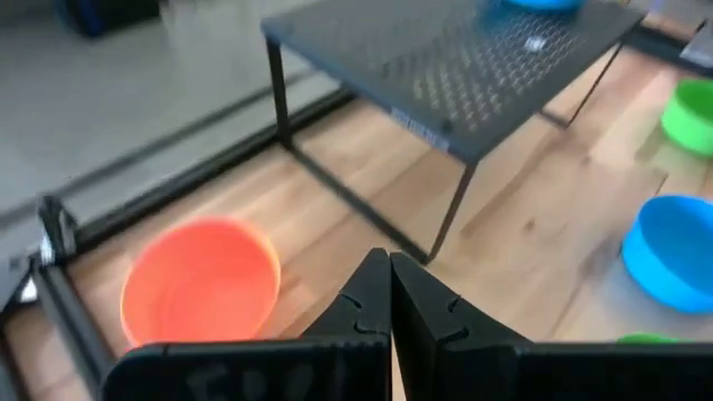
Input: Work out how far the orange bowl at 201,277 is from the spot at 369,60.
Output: ~0.238 metres
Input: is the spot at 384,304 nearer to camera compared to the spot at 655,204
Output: Yes
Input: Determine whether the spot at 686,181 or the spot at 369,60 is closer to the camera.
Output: The spot at 369,60
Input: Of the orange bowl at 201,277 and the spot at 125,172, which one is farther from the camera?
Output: The spot at 125,172
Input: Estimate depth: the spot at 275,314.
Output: ~0.303 metres
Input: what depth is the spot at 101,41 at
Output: ~2.137 metres
